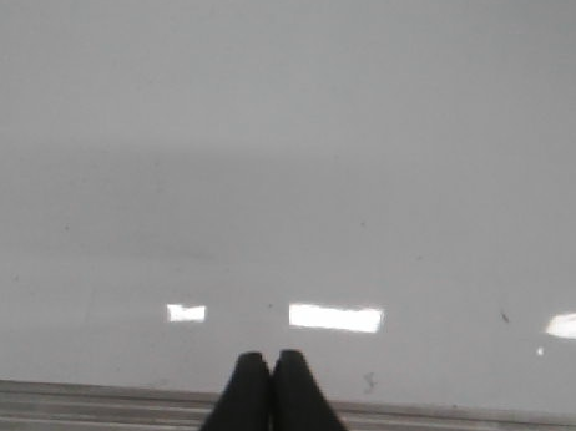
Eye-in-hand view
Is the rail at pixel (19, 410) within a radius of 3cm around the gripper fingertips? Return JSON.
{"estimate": false}
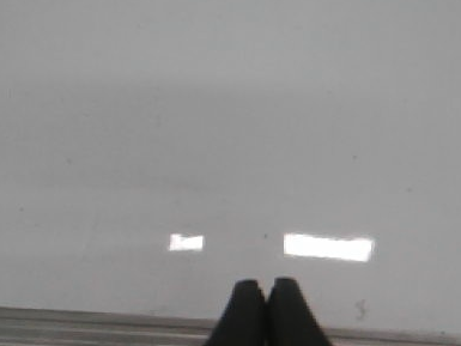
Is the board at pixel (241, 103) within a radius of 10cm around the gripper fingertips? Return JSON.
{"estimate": true}
